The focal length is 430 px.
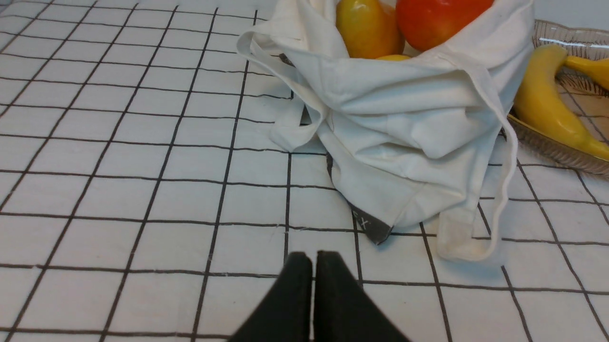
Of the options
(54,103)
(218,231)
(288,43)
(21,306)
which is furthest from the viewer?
(54,103)

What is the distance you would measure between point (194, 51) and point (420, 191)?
0.908 ft

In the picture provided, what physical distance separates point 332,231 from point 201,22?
1.054 ft

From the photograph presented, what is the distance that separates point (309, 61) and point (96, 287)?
19.2cm

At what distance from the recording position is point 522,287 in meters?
0.273

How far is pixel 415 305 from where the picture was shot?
25.6 centimetres

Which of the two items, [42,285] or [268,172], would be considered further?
[268,172]

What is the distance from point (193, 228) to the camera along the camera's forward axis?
280 millimetres

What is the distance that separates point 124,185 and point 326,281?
0.245 metres

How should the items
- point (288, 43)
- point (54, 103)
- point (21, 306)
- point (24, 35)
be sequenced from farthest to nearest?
point (24, 35), point (54, 103), point (288, 43), point (21, 306)

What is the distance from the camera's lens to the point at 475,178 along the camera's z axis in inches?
12.74

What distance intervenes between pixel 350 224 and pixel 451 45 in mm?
146

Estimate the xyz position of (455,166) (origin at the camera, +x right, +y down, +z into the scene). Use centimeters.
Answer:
(10.7, -0.7, 31.1)

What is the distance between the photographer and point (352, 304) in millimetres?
86

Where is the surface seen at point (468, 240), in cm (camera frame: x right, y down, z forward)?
(10.6, 4.2, 28.2)

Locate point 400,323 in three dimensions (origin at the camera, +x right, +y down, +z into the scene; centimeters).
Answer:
(5.4, 8.5, 24.7)

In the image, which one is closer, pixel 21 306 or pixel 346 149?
pixel 21 306

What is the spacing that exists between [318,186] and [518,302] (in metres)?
0.150

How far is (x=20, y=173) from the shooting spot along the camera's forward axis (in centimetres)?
30.0

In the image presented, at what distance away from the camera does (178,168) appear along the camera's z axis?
0.318 m

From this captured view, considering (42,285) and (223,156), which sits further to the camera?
(223,156)

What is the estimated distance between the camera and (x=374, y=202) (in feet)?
0.951

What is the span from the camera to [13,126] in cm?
33.5
